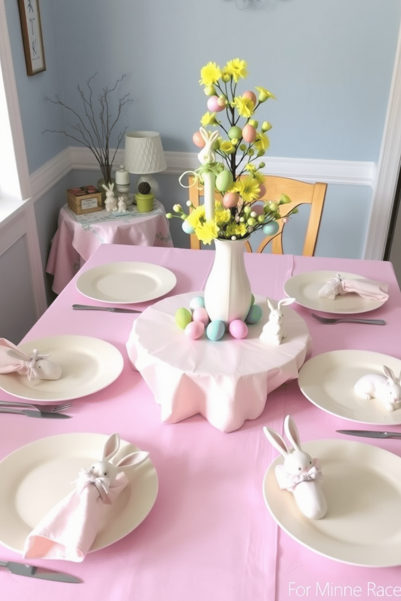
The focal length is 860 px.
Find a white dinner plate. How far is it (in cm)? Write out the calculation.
Location: (316, 302)
Endpoints: (285, 283), (380, 306)
Size in the image = √((380 − 285)² + (306 − 283)²) = 98 px
True size ≈ 25.4 cm
Distance = focal length × true size / size in the image = 860 × 25.4 / 98 = 222.9 cm
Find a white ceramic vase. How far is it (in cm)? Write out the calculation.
Location: (228, 283)
Endpoints: (226, 324), (229, 240)
Size in the image = √((229 − 226)² + (324 − 240)²) = 84 px
True size ≈ 18.7 cm
Distance = focal length × true size / size in the image = 860 × 18.7 / 84 = 191.5 cm
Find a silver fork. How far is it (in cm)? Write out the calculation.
Location: (348, 320)
Endpoints: (312, 316), (385, 322)
Size in the image = √((385 − 312)² + (322 − 316)²) = 73 px
True size ≈ 18.3 cm
Distance = focal length × true size / size in the image = 860 × 18.3 / 73 = 215.6 cm
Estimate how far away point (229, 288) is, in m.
1.88
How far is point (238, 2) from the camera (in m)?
3.18
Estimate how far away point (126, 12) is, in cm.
327.5
